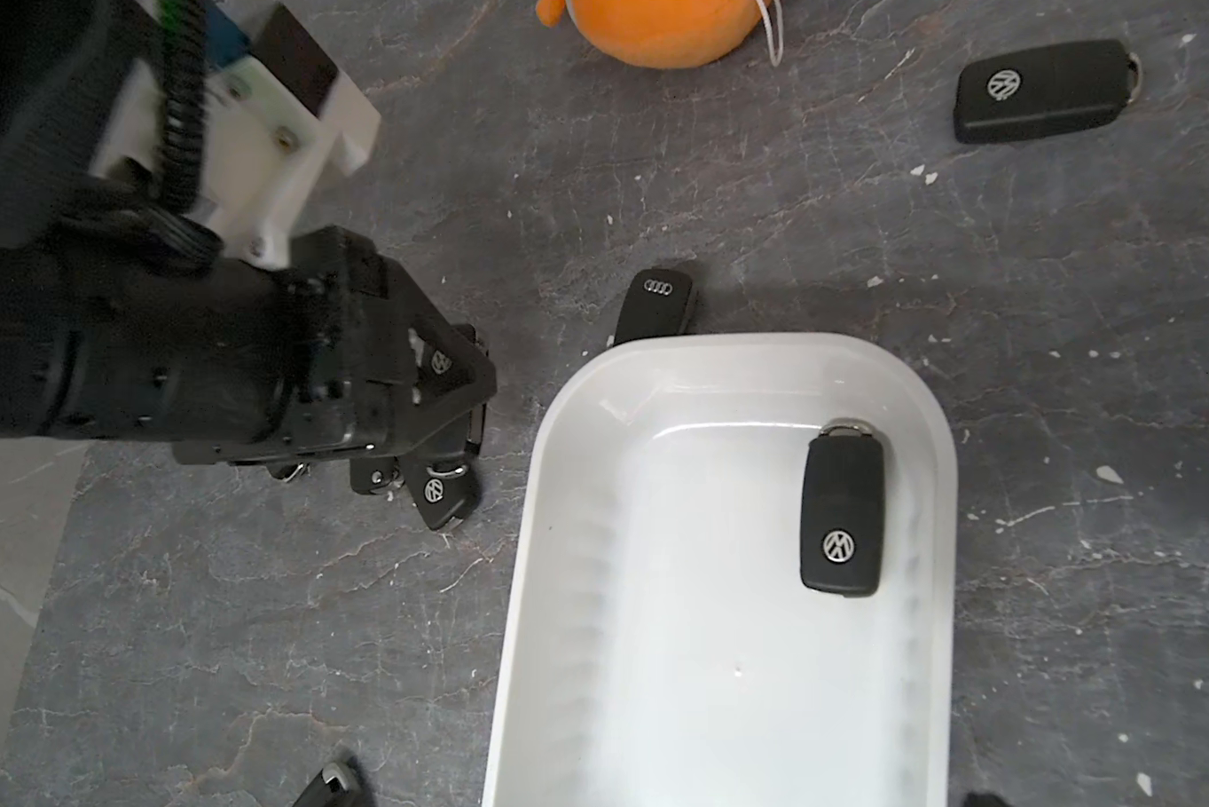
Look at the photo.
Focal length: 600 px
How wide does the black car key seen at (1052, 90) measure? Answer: about 3.5 cm
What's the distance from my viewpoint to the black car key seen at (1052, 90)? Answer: about 25.2 cm
